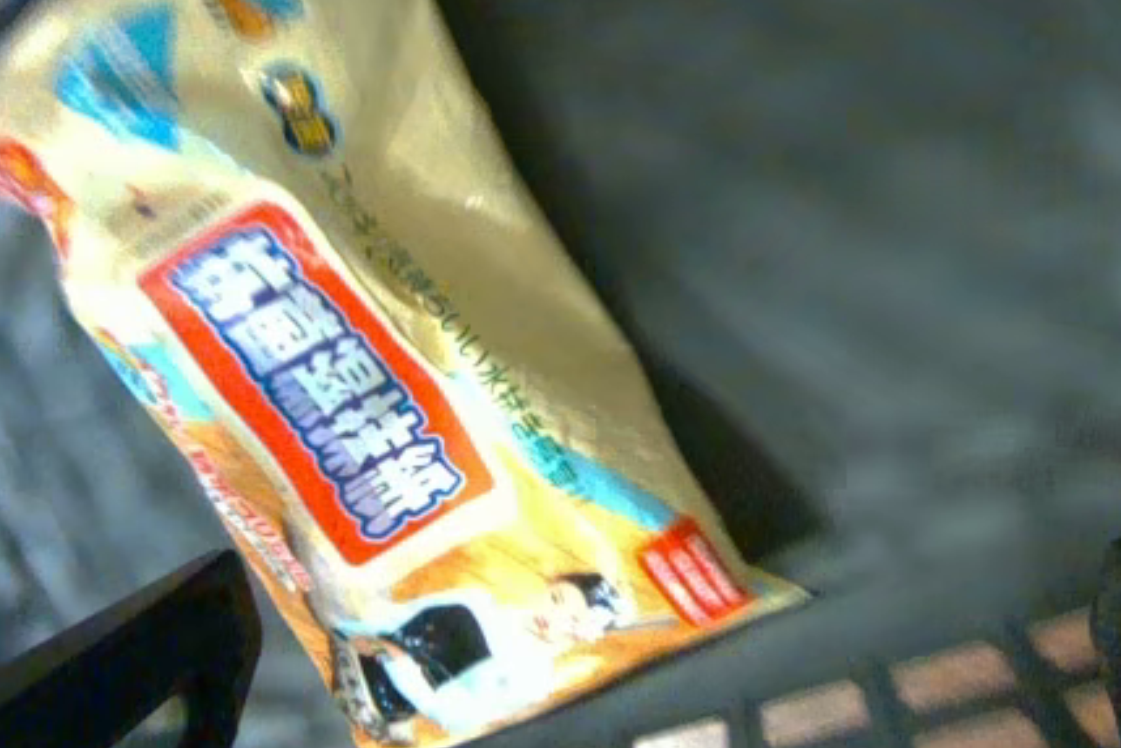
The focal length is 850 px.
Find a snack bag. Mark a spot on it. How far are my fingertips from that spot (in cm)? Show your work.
Where the fingertips would meet: pixel (673, 592), depth ≈ 9.5 cm
Snack bag: pixel (218, 108), depth ≈ 17.2 cm
Ahead = object depth − fingertip depth = 17.2 − 9.5 = 7.7 cm
Right of the fingertips ≈ -9.4 cm
Down from the fingertips ≈ -7.1 cm
Straight-line distance = √(ahead² + right² + down²) = √(7.7² + (-9.4)² + (-7.1)²) = 14.1 cm
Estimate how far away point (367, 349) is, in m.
0.192
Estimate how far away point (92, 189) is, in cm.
17.0
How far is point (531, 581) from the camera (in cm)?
20.5
